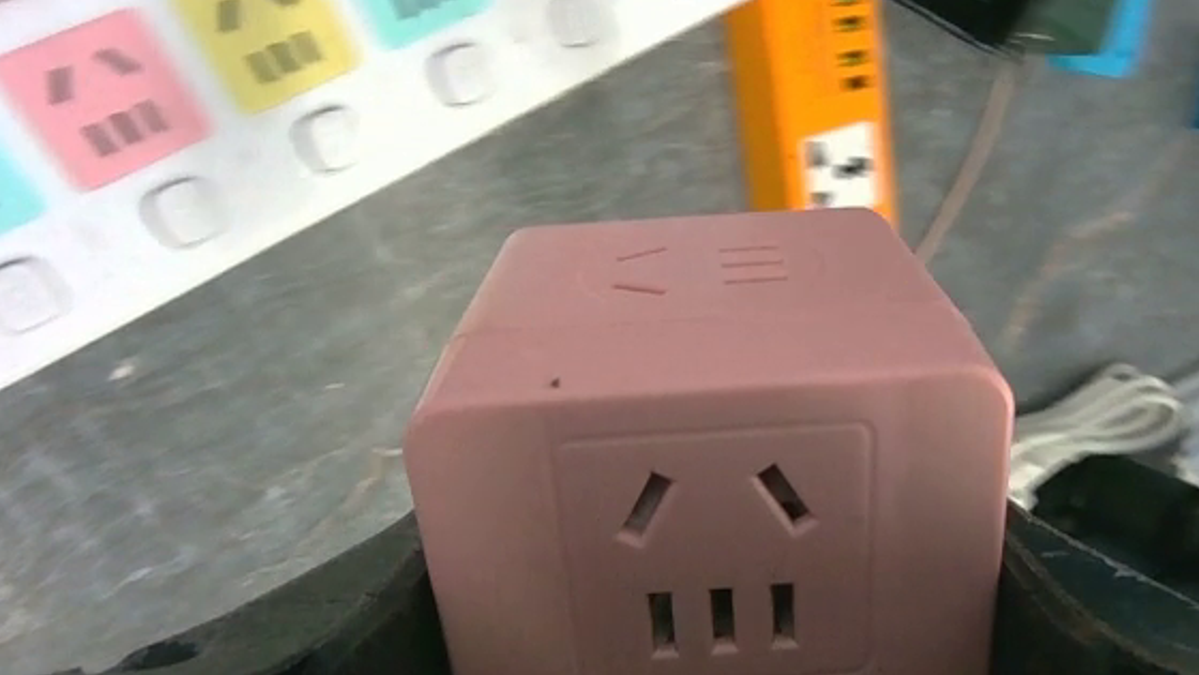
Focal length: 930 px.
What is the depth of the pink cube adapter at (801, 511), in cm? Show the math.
Real size ≈ 5.8 cm
Edges: (426, 546), (1008, 493)
Apparent size = sqrt((1008 - 426)^2 + (546 - 493)^2) = 584 px
Distance from the camera = focal length * real size / apparent size = 930 * 5.8 / 584 = 9.2 cm
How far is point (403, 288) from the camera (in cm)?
30.6
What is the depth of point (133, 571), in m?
0.282
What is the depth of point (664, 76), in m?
0.340
